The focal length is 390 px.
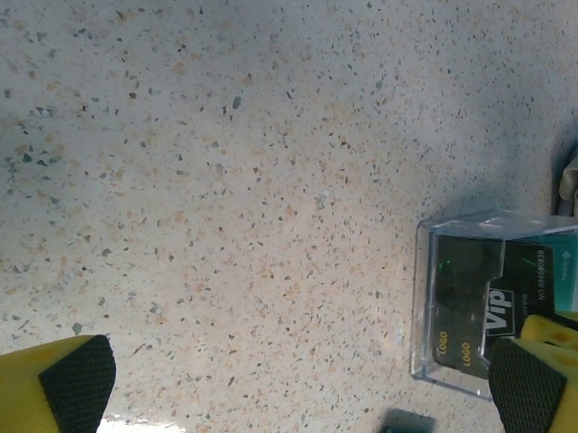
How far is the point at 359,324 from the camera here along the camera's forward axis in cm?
22.6

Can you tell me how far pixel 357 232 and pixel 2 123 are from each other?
16.1cm

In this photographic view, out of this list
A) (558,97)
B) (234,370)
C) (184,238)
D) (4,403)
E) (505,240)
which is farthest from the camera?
(558,97)

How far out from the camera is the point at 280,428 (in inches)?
8.01

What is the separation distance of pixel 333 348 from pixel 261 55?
0.507 ft

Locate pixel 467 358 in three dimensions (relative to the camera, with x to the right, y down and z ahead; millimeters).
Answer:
(110, 88, 238)

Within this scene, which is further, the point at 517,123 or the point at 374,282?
the point at 517,123

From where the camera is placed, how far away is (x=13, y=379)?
0.069 metres

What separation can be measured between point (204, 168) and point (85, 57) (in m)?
0.056

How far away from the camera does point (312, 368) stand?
210 millimetres

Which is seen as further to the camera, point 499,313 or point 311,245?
point 499,313

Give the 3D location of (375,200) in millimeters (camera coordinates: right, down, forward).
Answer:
(48, -9, 218)

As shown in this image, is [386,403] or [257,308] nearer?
[257,308]

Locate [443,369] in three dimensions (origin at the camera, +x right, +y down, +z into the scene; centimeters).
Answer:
(10.1, 10.0, 25.5)

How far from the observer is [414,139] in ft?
0.752

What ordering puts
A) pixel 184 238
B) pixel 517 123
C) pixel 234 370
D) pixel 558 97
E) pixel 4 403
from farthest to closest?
1. pixel 558 97
2. pixel 517 123
3. pixel 234 370
4. pixel 184 238
5. pixel 4 403

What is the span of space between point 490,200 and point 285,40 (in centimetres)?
20.1

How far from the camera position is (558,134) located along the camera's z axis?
0.336m

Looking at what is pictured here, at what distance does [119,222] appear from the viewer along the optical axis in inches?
5.70

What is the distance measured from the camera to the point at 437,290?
0.248 metres

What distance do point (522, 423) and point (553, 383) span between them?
0.052 ft

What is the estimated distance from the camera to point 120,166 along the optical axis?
14.2 cm

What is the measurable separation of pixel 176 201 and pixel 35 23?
7.3 cm
